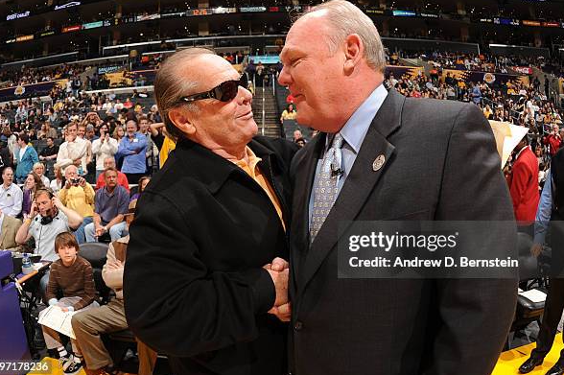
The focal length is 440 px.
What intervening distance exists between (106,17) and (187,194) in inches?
1462

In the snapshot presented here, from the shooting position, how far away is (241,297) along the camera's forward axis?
4.17ft

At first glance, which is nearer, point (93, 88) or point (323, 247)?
point (323, 247)

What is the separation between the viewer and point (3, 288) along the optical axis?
129 inches

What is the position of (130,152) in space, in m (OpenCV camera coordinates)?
(-2.42, -0.57, 7.14)

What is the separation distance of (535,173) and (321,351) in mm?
4040

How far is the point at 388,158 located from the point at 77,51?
3650 cm

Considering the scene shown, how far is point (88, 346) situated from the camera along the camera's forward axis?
3312mm

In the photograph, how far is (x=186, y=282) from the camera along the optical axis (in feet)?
4.06

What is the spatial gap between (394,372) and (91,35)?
3795 centimetres

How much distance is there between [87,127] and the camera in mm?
9237

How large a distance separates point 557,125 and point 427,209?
52.6 feet

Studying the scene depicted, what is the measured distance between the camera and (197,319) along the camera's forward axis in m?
1.23

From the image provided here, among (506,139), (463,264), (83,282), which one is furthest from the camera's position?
(83,282)

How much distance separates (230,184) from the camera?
4.63 feet

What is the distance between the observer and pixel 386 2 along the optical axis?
3292 centimetres

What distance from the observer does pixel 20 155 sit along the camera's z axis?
8.64m

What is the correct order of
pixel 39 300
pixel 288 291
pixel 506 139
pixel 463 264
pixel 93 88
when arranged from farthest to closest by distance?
pixel 93 88, pixel 39 300, pixel 506 139, pixel 288 291, pixel 463 264

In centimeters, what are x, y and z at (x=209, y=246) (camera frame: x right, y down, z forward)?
(-21, 17, 132)

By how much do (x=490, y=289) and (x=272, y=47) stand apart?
2882 cm

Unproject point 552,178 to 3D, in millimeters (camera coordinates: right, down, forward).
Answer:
(1979, -63, 3229)

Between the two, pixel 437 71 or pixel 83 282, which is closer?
pixel 83 282

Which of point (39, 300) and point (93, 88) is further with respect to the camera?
point (93, 88)
